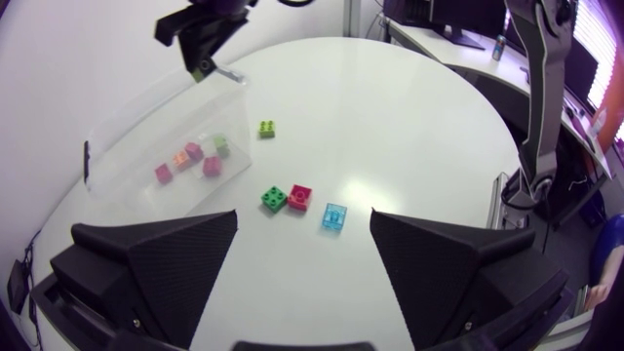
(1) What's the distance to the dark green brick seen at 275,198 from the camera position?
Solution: 34.9 centimeters.
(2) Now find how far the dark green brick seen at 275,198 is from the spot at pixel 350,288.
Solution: 18.1 centimeters.
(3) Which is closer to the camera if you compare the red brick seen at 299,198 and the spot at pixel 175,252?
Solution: The spot at pixel 175,252.
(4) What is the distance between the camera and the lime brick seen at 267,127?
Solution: 45.4 centimeters.
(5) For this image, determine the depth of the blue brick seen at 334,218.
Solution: 32.2 centimeters.
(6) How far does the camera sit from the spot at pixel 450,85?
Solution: 60.2 centimeters.
